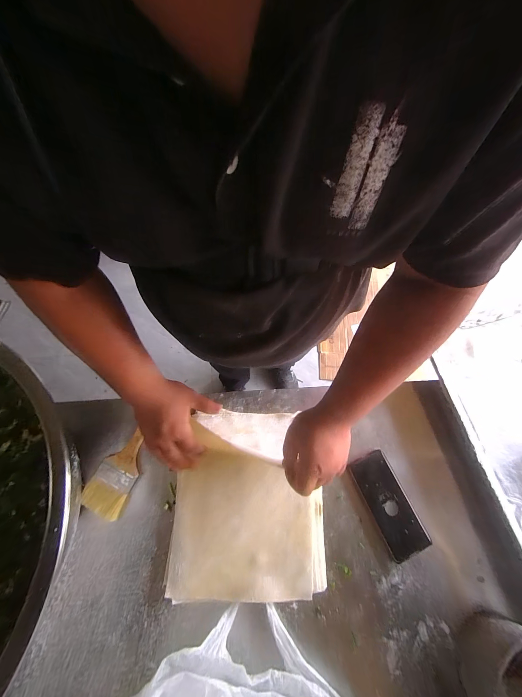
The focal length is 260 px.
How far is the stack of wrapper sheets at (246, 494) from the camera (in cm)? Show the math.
Endpoints: (244, 412), (246, 603)
Real size ≈ 32.9 cm
Size in pixels = √((246 - 244)² + (603 - 412)²) = 191 px
Depth = focal length · real size / size in pixels = 260 · 32.9 / 191 = 44.8 cm
